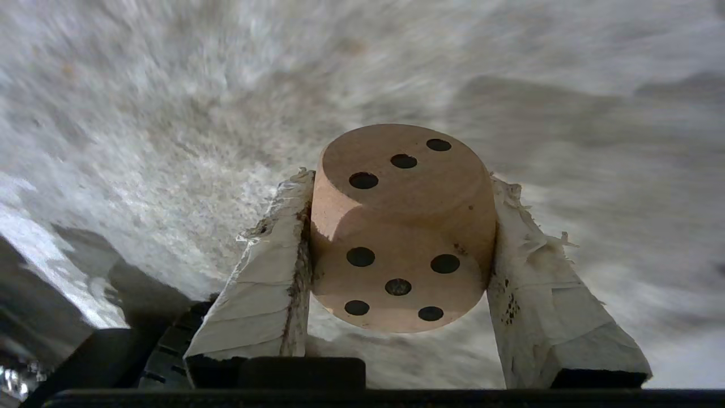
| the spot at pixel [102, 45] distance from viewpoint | 8.9 in |
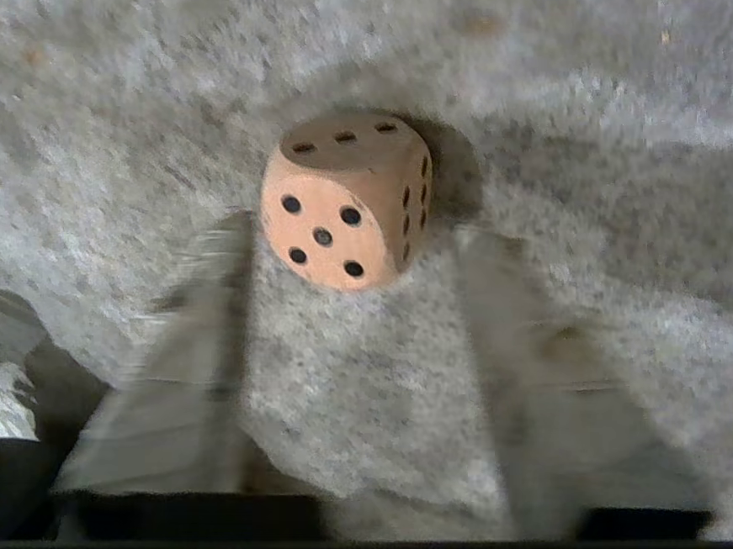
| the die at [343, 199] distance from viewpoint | 6.8 in |
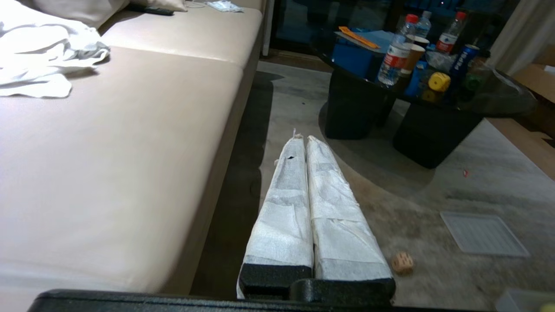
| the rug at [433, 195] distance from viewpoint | 47.6 in |
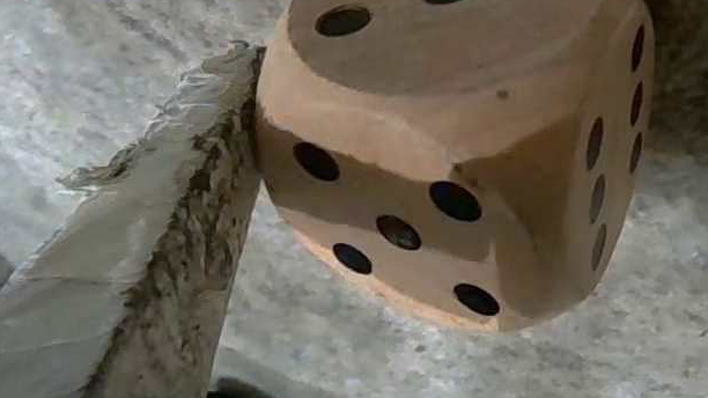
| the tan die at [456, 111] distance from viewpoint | 3.5 in |
